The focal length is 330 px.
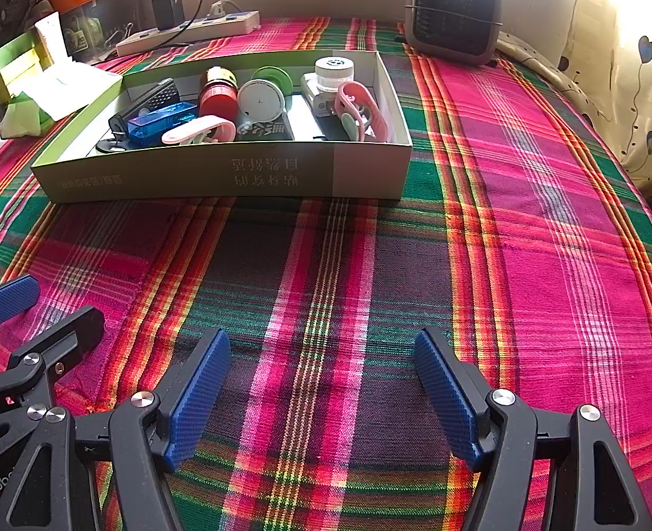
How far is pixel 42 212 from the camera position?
17.1 cm

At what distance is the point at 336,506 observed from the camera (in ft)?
0.29

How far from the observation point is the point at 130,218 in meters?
0.16

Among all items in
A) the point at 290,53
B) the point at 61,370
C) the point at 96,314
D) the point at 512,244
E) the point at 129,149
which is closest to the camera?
the point at 61,370

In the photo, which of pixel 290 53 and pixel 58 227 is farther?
pixel 290 53

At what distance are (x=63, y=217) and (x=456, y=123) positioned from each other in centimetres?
30.0

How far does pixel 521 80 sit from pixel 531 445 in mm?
431

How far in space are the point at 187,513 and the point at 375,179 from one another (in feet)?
0.56

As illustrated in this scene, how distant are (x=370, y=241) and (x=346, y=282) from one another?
26 millimetres

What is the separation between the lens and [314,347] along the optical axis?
124mm

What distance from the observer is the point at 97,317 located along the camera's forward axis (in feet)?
0.38

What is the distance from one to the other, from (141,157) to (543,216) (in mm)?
234

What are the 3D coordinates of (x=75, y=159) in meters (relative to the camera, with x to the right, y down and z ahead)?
(-0.147, -0.060, 0.141)

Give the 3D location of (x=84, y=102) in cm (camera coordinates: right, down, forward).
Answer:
(-27.9, -18.4, 26.1)

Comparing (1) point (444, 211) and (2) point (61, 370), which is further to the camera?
(1) point (444, 211)

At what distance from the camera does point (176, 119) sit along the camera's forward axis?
199 mm

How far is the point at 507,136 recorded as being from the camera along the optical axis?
21.9cm

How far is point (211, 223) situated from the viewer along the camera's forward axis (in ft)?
0.53

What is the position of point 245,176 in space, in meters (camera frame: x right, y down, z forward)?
(-0.041, -0.045, 0.158)

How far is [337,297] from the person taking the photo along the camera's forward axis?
5.40 inches

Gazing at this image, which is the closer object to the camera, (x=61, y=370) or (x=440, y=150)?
(x=61, y=370)

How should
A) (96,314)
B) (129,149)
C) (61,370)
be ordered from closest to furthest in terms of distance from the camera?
(61,370)
(96,314)
(129,149)

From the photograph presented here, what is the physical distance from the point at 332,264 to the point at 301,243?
0.02m
